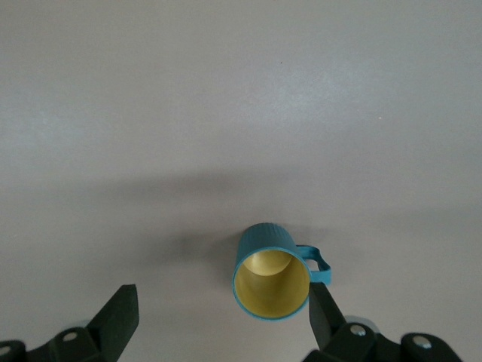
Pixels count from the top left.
From the hand's current position, the cup @ [271, 280] is to the right.
The camera sees the cup @ [271, 280] at a depth of 37 cm.
